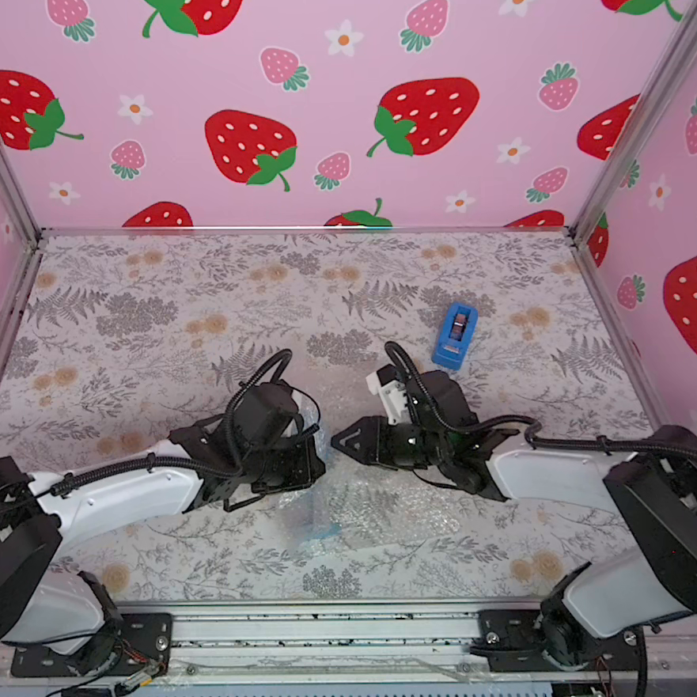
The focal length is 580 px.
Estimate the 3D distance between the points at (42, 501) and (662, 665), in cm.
79.9
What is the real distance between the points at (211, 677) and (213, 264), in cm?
70.6
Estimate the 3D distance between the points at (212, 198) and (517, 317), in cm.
65.3
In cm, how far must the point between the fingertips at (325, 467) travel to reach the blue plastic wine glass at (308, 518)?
7.6
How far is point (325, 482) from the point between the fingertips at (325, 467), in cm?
6.8
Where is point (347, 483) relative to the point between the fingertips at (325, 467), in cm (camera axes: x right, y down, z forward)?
3.9, 4.3, 5.5
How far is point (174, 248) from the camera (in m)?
1.212
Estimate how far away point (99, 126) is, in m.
1.089
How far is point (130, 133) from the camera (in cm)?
108.7
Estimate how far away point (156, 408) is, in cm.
98.2
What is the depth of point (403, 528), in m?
0.848
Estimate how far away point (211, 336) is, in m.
1.069
